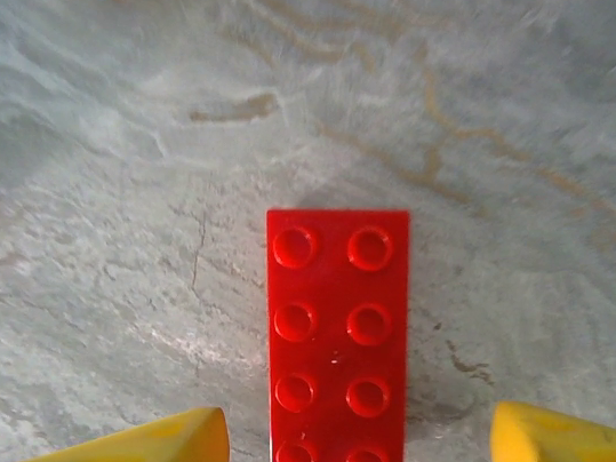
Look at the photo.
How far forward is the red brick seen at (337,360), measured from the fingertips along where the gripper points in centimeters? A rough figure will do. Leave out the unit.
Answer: 1
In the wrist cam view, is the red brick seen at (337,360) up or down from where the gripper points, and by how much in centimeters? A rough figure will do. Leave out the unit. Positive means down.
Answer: -1
